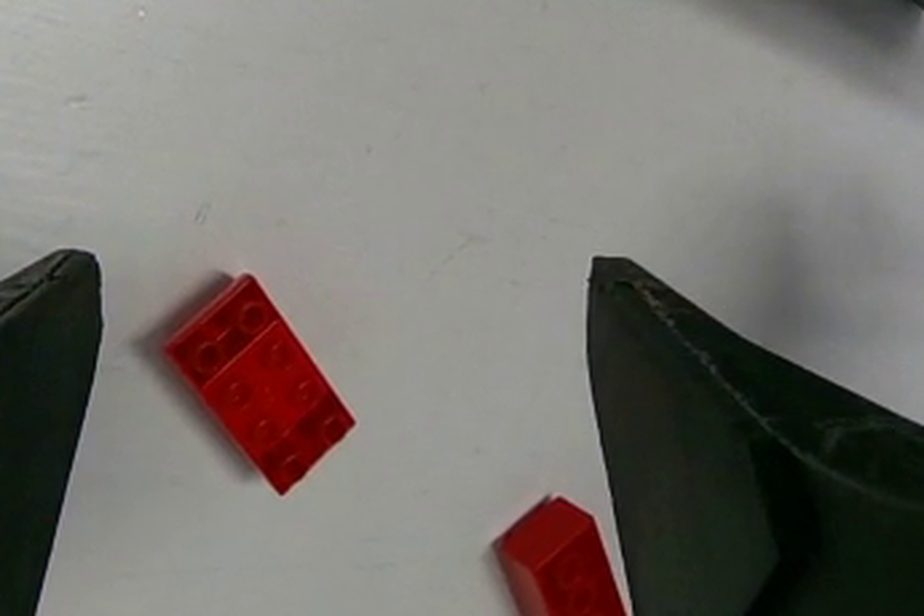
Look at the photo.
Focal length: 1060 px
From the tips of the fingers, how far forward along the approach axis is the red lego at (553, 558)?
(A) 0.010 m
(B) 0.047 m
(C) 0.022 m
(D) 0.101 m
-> (B)
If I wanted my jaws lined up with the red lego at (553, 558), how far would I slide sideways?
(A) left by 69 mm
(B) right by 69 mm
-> (B)
